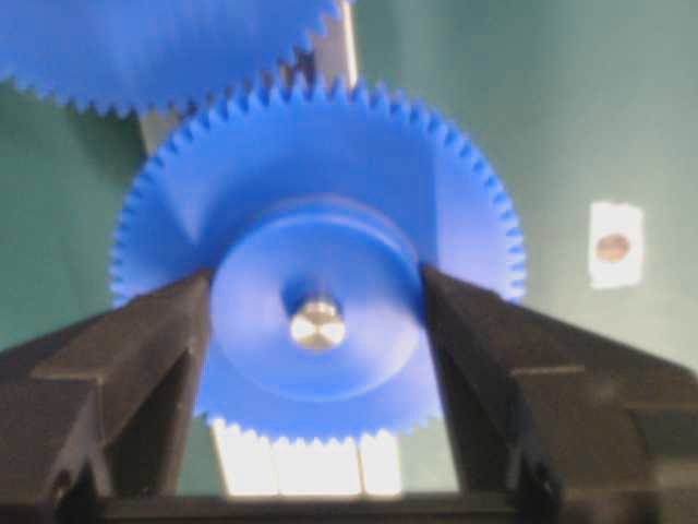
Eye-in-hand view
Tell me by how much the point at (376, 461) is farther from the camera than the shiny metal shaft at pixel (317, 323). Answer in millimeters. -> ~105mm
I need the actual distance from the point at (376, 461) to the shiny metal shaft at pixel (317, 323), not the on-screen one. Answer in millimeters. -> ~123mm
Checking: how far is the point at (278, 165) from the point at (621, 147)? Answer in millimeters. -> ~128mm
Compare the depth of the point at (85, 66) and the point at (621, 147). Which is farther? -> The point at (621, 147)
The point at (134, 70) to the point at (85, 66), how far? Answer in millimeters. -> ~12mm
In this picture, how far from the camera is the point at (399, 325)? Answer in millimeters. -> ~157mm
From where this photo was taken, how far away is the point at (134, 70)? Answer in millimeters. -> ~163mm
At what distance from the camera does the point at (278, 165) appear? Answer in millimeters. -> ~158mm
